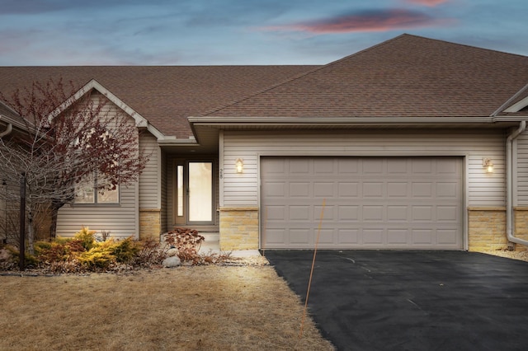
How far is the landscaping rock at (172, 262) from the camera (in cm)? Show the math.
Edges: (162, 263), (180, 260)
Physical size ≈ 37.5 cm
Size in pixels = sqrt((180 - 162)^2 + (263 - 260)^2) = 18 px
Focal length ≈ 410 px
Distance = focal length * physical size / size in pixels = 410 * 37.5 / 18 = 854.2 cm
